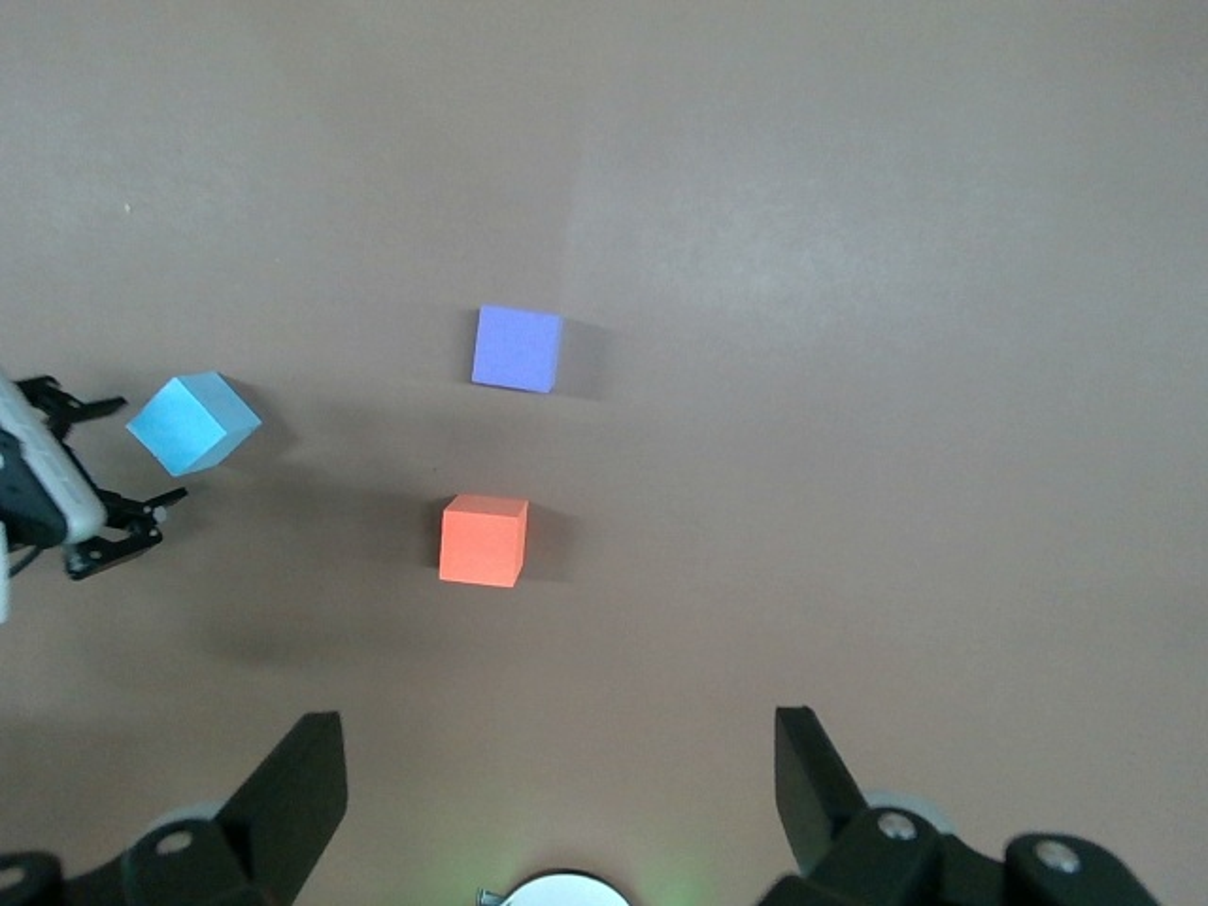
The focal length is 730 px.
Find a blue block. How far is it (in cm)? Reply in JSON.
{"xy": [195, 423], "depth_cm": 58.2}
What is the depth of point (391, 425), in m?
0.644
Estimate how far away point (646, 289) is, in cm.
61.4
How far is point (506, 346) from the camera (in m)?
0.565
